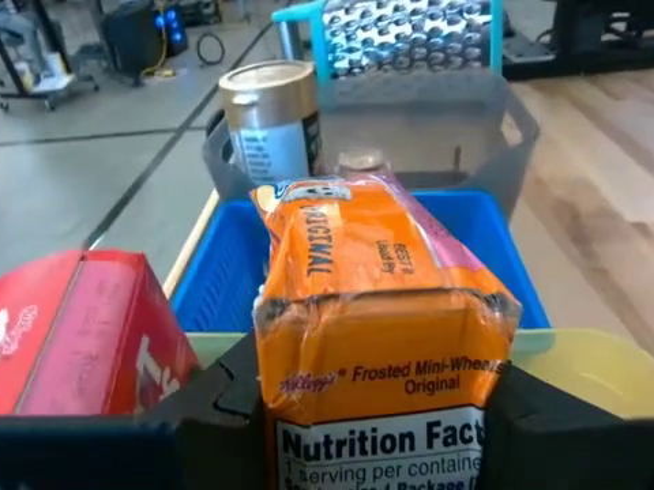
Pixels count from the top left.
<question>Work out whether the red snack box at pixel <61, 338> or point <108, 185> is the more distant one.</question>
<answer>Point <108, 185> is further.</answer>
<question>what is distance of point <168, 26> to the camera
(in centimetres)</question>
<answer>Approximately 425.7cm.</answer>
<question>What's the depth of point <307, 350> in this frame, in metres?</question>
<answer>Around 0.064m.</answer>
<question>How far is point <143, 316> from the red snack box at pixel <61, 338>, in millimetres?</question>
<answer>~18mm</answer>
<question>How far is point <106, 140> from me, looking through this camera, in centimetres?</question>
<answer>Depth: 285.1cm.</answer>
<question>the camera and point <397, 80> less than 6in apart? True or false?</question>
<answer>false</answer>
